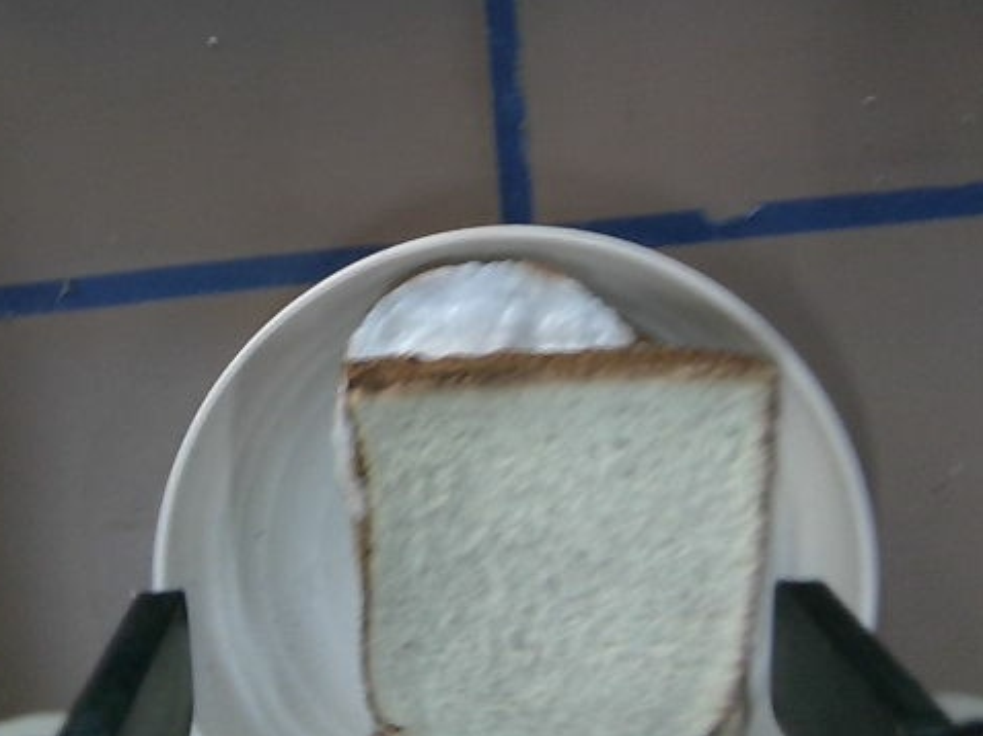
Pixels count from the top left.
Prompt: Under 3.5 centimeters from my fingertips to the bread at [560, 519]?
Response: no

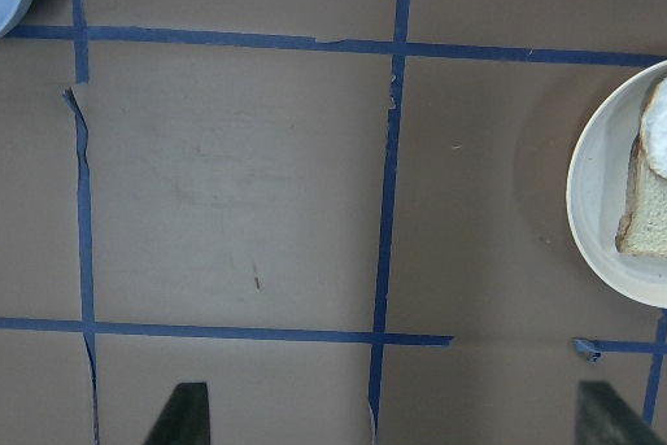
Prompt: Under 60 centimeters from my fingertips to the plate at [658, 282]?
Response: yes

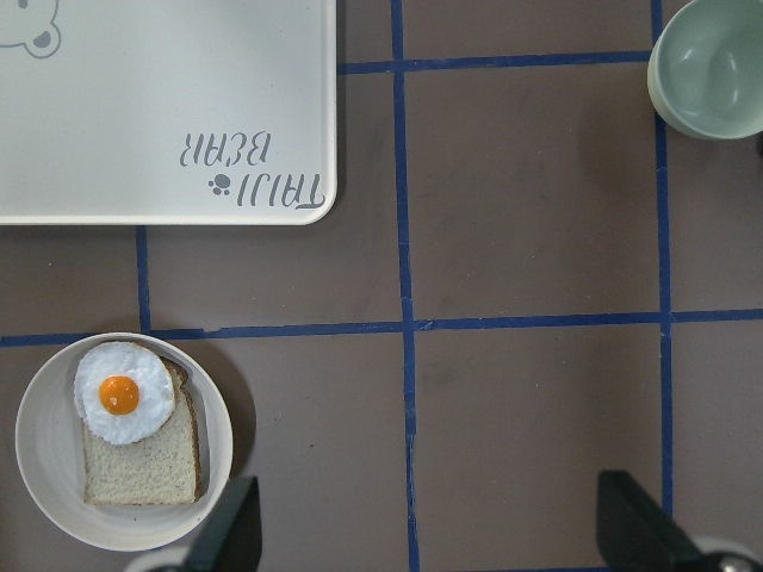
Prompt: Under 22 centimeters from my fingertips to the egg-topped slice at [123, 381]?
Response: no

